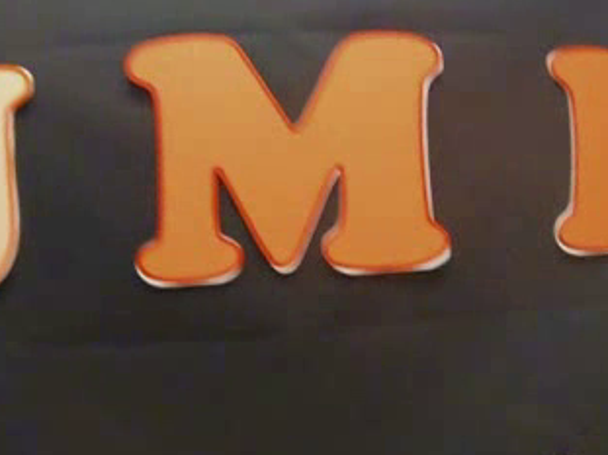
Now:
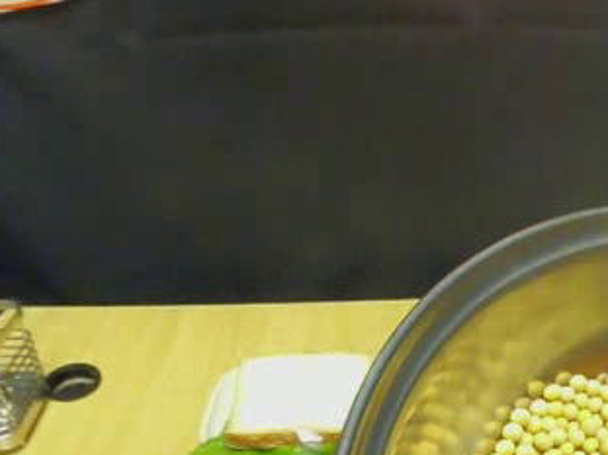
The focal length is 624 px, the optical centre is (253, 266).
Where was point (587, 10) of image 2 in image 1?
[399, 306]
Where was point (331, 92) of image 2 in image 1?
[179, 388]
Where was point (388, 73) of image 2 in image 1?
[226, 371]
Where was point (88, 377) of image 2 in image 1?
out of view
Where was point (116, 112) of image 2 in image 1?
[3, 396]
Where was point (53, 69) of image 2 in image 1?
out of view
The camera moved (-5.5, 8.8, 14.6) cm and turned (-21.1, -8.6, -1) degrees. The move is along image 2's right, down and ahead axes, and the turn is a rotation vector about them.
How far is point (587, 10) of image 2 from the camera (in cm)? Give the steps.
In image 1: (399, 306)
Lens distortion: too large to triangulate
Depth by eye ≈ 50.3 cm
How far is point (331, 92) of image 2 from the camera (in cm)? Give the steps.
In image 1: (179, 388)
Lens distortion: too large to triangulate
Depth by eye ≈ 60.8 cm
